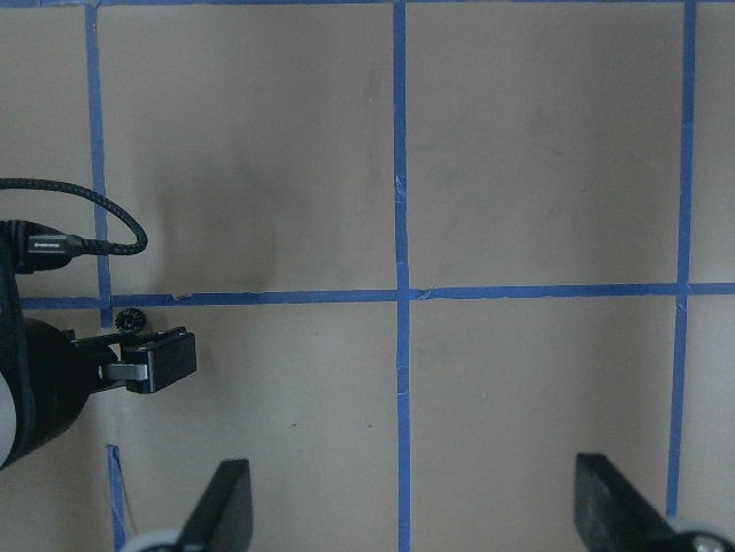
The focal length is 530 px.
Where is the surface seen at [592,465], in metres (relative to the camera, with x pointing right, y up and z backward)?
(0.056, -0.049, -0.136)

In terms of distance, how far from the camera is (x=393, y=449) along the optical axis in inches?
18.00

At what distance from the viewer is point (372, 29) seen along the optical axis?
42.3cm

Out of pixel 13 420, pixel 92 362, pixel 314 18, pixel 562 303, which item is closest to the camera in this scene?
pixel 13 420

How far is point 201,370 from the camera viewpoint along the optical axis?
445 millimetres

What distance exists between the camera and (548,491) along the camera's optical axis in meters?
0.465

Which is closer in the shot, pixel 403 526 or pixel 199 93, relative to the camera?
pixel 199 93

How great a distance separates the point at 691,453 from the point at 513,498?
0.163 m

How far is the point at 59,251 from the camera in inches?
11.70

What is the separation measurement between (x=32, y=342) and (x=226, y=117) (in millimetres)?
224

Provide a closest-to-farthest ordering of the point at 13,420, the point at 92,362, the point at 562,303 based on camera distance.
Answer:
the point at 13,420 → the point at 92,362 → the point at 562,303

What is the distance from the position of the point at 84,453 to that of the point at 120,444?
3.1cm

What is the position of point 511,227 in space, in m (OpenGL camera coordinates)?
(0.114, 0.038, -0.442)

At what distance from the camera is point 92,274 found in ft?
1.425

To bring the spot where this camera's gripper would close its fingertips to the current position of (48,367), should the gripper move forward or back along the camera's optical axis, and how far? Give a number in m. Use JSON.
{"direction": "forward", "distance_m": 0.130}

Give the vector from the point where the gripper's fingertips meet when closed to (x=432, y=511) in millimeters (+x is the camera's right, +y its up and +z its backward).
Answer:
(40, -148, -304)

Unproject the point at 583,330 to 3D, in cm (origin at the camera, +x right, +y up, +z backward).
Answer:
(17.9, -4.9, -45.2)

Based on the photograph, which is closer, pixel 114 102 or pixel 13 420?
pixel 13 420

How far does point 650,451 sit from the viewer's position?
1.525 feet

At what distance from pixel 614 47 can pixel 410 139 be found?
0.182 metres

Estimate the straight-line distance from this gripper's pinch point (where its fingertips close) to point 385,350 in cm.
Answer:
28.9

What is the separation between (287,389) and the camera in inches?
17.68

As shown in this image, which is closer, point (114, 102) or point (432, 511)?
point (114, 102)

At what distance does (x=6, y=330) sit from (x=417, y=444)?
317 mm

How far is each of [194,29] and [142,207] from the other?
14.7cm

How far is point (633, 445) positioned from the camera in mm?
464

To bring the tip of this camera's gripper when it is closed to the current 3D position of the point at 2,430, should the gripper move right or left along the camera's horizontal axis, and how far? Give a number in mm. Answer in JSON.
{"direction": "left", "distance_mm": 193}
